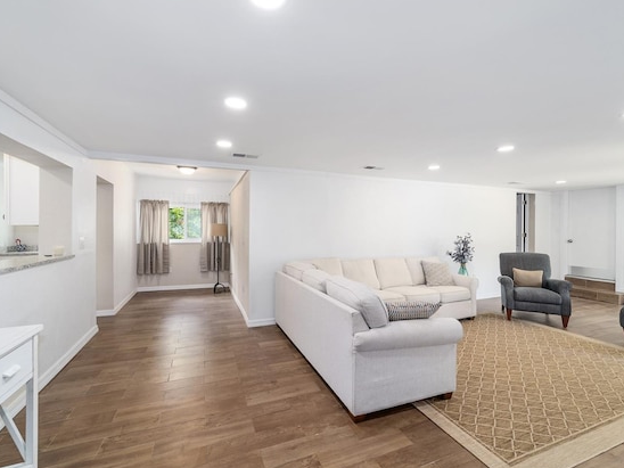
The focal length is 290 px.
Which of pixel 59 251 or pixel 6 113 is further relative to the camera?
pixel 59 251

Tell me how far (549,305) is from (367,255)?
2.70 m

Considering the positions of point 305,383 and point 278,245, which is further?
point 278,245

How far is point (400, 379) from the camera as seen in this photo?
2.16 metres

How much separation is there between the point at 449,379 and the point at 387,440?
29.8 inches

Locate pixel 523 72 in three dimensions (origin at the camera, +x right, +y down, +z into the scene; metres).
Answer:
(1.25, -0.96, 1.70)

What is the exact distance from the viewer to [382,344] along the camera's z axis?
2062 mm

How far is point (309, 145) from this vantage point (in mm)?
3181

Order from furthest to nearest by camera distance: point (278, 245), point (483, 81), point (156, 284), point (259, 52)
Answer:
point (156, 284) → point (278, 245) → point (483, 81) → point (259, 52)

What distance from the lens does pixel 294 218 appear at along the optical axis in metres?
4.47

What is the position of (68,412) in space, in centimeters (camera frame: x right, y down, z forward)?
(-181, 133, 216)

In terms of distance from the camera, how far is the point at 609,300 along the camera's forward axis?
561 centimetres

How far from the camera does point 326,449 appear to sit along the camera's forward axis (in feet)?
5.98

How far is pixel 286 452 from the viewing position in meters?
1.80

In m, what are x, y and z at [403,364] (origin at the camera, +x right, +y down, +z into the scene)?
(0.69, 0.98, 2.17)

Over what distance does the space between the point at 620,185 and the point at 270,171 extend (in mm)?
6867

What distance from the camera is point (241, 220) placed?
4815mm

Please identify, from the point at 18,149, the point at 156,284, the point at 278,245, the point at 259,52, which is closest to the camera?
the point at 259,52

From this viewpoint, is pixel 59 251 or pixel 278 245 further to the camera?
pixel 278 245

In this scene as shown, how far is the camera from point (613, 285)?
5814 mm

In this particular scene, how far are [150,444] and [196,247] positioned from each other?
538 centimetres

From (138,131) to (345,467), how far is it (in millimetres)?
3229

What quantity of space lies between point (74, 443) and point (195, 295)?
4.30m
